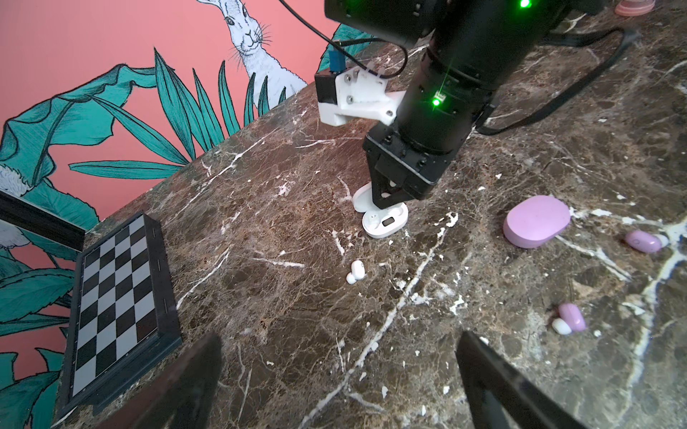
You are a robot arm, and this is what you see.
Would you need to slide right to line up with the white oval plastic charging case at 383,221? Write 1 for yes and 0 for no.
1
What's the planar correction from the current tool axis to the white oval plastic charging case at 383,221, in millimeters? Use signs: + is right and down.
[+62, +64]
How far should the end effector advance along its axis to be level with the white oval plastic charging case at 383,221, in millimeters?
203
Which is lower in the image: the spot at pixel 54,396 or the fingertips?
the spot at pixel 54,396
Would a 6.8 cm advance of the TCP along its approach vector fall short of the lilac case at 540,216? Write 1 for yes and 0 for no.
1
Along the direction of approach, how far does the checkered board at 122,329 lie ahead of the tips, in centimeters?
15.1
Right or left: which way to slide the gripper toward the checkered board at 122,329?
left
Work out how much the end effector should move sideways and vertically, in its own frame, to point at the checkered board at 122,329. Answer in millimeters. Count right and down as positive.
[-269, +181]
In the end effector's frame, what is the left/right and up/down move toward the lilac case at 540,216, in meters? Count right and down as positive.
[+0.211, +0.031]
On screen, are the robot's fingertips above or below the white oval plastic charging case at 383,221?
below
